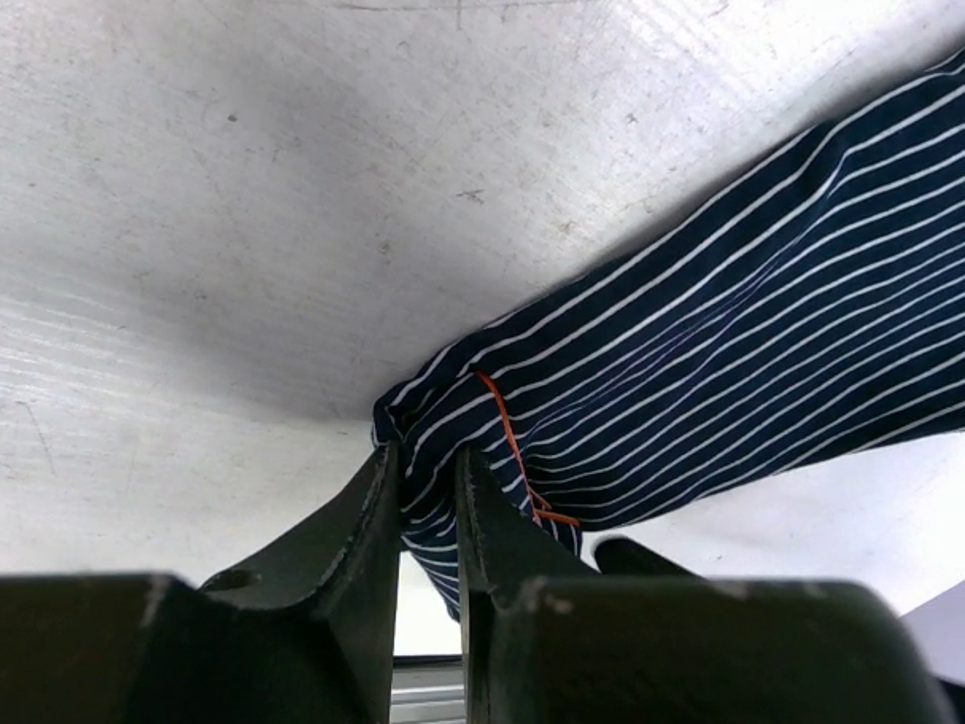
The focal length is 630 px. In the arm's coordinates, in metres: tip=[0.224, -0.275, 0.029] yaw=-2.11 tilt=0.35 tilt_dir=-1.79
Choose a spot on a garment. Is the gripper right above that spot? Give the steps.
Garment: pixel (782, 334)
Spot straight below the gripper: (432, 449)
Gap right in the image: about 0.096 m
Gap up in the image: about 0.011 m
Image right, in the arm's axes = (cos(yaw), sin(yaw)) = (cos(-2.11), sin(-2.11)) = (-0.513, -0.858)
Image up, in the arm's axes = (-sin(yaw), cos(yaw)) = (0.858, -0.513)
Move = gap right * image right + gap up * image up = 0.096 * (-0.513, -0.858) + 0.011 * (0.858, -0.513) = (-0.040, -0.088) m
Target = tip + move = (0.224, -0.275) + (-0.040, -0.088) = (0.184, -0.363) m
Distance to move = sqrt((-0.040)^2 + (-0.088)^2) = 0.097 m
Lined up (within 0.02 m)? 0.097 >= 0.02, so no
